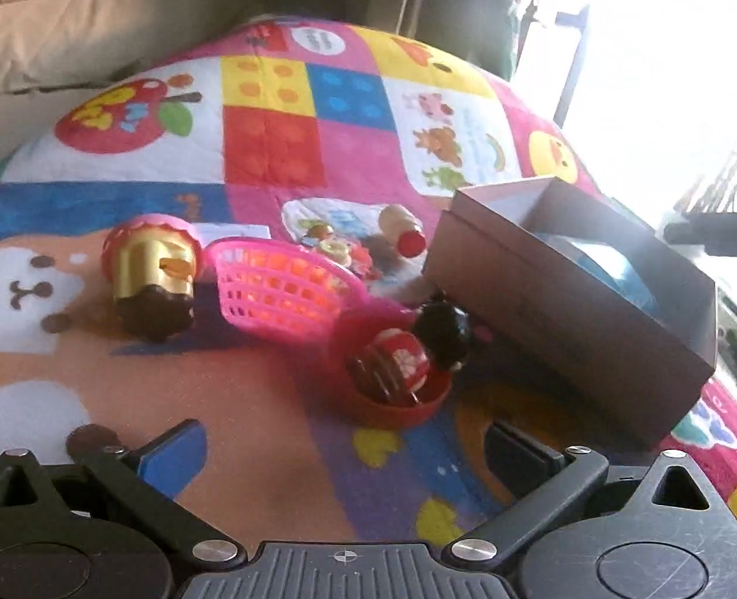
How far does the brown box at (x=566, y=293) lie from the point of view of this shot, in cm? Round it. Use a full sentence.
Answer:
In this image, the depth of the brown box at (x=566, y=293) is roughly 24 centimeters.
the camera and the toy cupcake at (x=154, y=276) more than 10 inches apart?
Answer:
No
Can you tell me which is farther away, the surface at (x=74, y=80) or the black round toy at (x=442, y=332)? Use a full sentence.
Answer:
Of the surface at (x=74, y=80) and the black round toy at (x=442, y=332), the more distant from the viewpoint is the surface at (x=74, y=80).
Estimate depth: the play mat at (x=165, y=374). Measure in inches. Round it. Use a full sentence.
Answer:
In this image, the depth of the play mat at (x=165, y=374) is roughly 7 inches.
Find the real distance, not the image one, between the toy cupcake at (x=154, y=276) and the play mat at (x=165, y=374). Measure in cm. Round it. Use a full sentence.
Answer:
distance from the toy cupcake at (x=154, y=276) to the play mat at (x=165, y=374) is roughly 5 centimeters
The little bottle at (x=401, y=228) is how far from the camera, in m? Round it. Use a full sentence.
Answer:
In camera coordinates, the little bottle at (x=401, y=228) has a depth of 0.32 meters.
